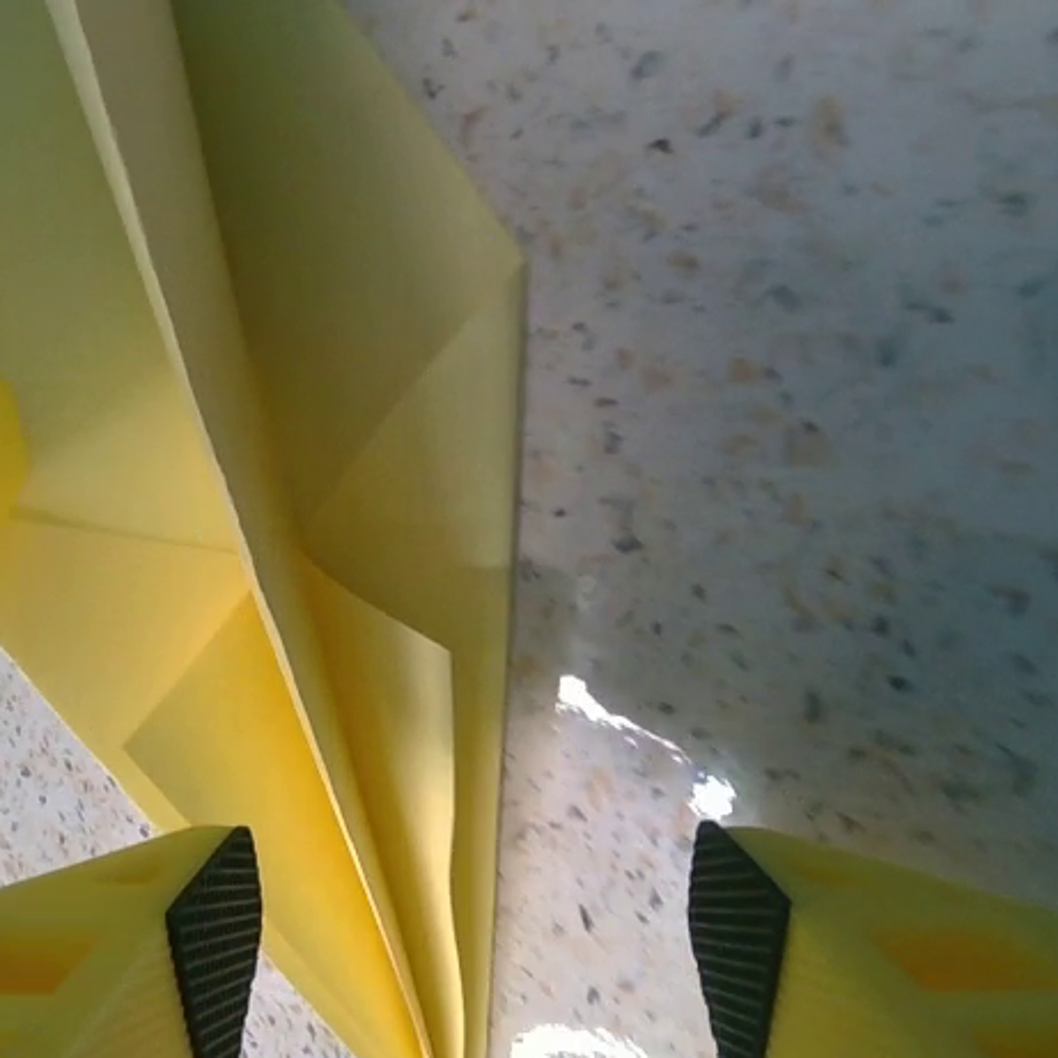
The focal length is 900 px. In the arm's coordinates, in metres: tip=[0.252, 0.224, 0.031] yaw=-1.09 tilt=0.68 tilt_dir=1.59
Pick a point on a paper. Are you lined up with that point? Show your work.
Paper: at (253, 320)
Going straight down, the gripper lands at: (589, 785)
Error right in the image ≈ -0.049 m
Error up in the image ≈ 0.058 m
Image right, in the arm's axes = (cos(yaw), sin(yaw)) = (cos(-1.09), sin(-1.09)) = (0.462, -0.887)
Image up, in the arm's axes = (-sin(yaw), cos(yaw)) = (0.887, 0.462)
Move = error right × image right + error up × image up = -0.049 × (0.462, -0.887) + 0.058 × (0.887, 0.462) = (0.029, 0.070) m
Goal = tip + move = (0.252, 0.224) + (0.029, 0.070) = (0.281, 0.294) m
Distance to move = √(0.029² + 0.070²) = 0.076 m
Lined up (within 0.02 m)? 0.076 ≥ 0.02, so no
